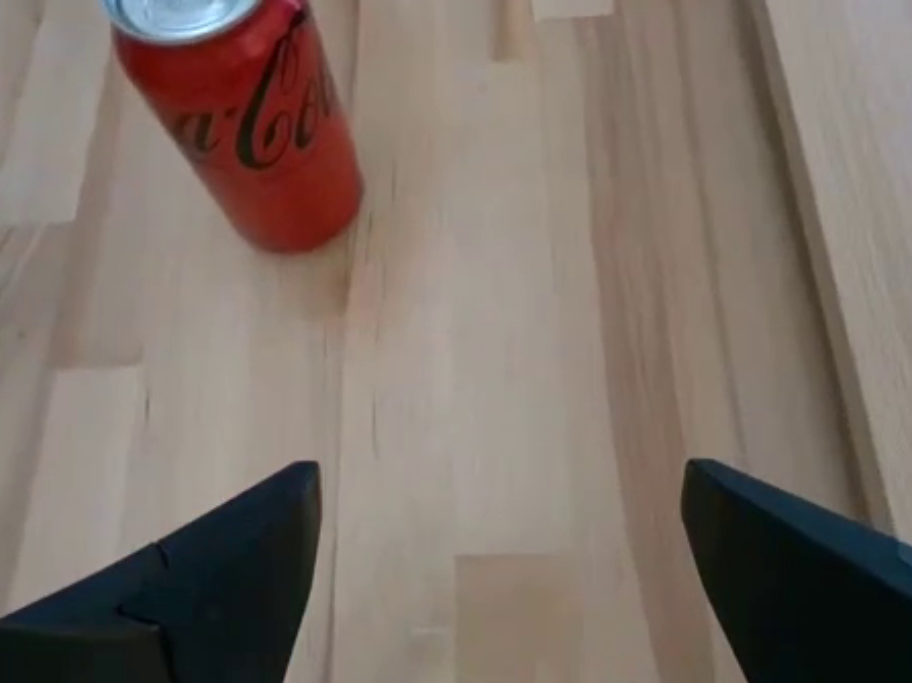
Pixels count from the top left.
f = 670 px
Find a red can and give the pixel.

<241, 113>

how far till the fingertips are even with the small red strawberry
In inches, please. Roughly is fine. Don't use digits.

not visible

